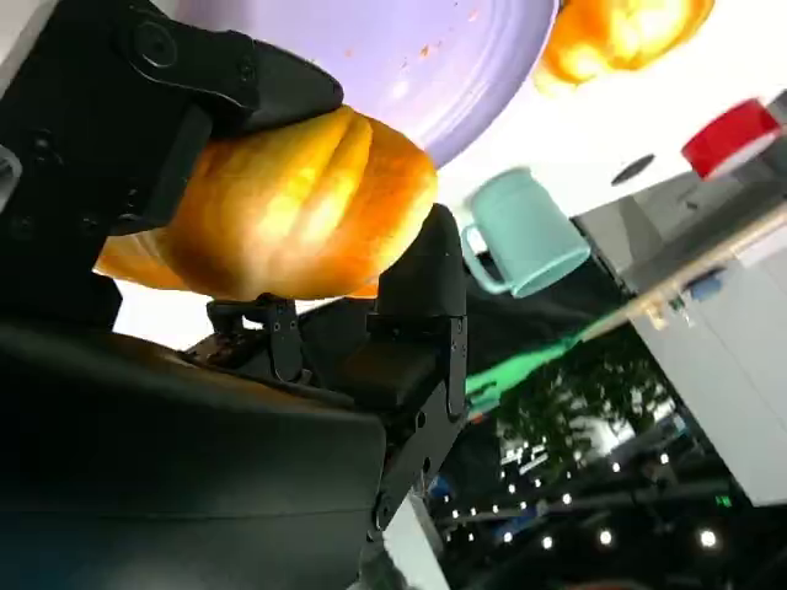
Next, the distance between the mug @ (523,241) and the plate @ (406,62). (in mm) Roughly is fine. 202 mm
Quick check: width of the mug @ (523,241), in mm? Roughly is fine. 91 mm
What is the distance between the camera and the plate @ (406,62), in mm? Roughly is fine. 243 mm
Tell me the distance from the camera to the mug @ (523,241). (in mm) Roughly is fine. 402 mm
